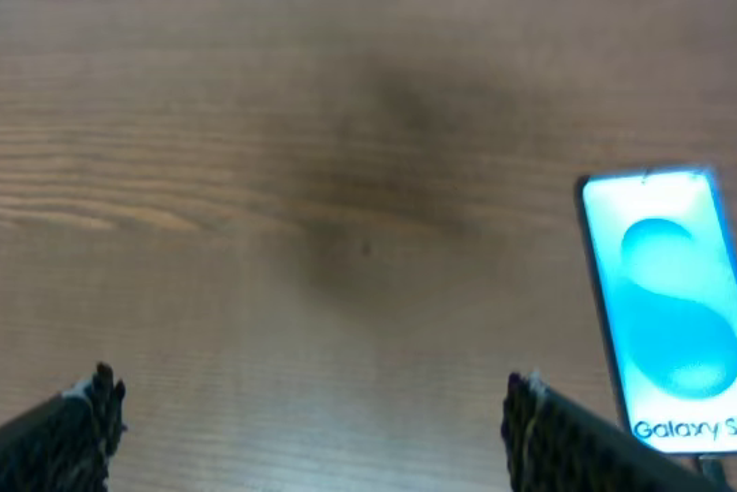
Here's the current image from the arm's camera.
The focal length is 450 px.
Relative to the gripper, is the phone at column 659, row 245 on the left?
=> Nope.
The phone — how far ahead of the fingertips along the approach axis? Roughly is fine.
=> 16 cm along the approach axis.
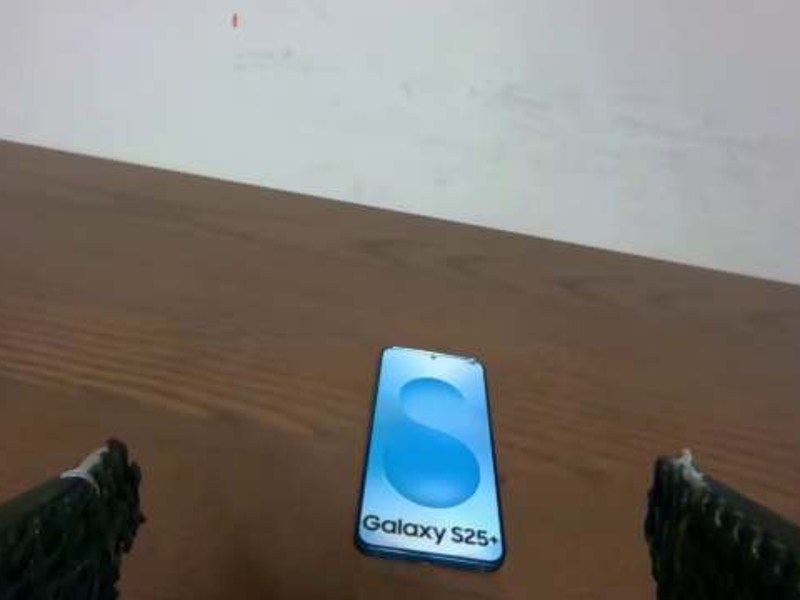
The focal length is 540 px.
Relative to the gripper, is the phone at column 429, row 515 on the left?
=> Nope.
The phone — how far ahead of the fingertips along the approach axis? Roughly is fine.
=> 13 cm along the approach axis.
